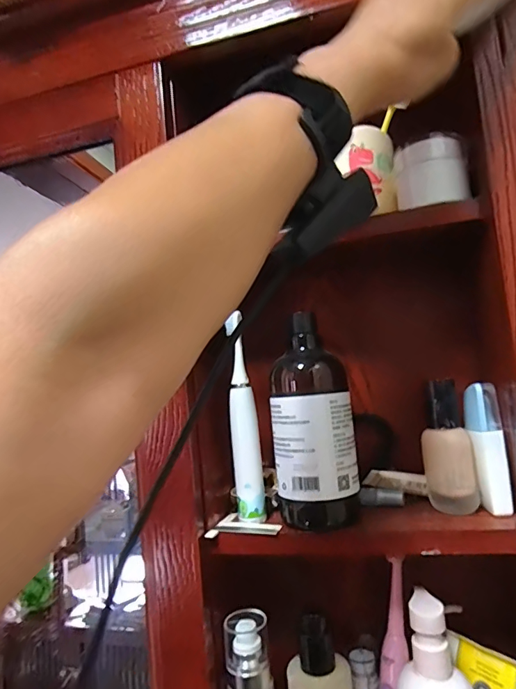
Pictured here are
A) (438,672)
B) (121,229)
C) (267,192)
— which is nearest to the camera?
(121,229)

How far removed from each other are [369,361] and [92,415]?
0.34 metres

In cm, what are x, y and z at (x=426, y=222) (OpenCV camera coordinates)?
(13.5, -9.7, 35.0)

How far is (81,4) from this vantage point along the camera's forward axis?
400mm

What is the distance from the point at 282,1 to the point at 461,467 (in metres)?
0.41

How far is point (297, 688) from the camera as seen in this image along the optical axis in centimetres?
35.0

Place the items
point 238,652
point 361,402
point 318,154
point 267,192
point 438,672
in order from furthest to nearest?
1. point 361,402
2. point 238,652
3. point 438,672
4. point 318,154
5. point 267,192

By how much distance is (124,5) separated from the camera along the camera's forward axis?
1.314 feet

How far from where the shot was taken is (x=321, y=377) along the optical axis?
37.2 cm

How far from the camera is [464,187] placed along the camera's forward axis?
13.69 inches

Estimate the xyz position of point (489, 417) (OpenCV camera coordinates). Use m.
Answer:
(0.183, 0.057, 0.347)

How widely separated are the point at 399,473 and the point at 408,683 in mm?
154

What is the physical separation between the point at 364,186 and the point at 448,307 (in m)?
0.25

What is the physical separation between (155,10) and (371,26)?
0.822 ft

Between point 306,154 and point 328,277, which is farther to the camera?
point 328,277

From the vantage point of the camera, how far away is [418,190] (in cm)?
35.6

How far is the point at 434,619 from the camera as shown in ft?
1.07

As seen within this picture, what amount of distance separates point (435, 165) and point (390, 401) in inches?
8.45

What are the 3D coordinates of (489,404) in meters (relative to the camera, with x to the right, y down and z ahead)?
(0.185, 0.047, 0.350)

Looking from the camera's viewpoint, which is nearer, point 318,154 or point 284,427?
point 318,154

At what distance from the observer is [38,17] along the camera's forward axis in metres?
0.41

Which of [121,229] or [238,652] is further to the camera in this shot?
[238,652]

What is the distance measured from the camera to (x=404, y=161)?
0.36 m
